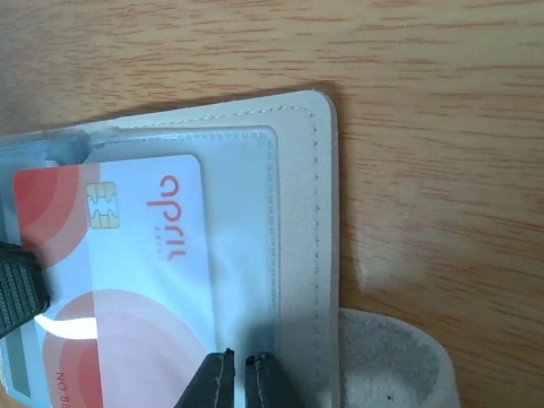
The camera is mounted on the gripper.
distance from camera to pixel (318, 397)? 8.5cm
What's the range from the camera to pixel (374, 83)? 7.7cm
What's the distance to pixel (42, 33) from the camera position? 13.7cm
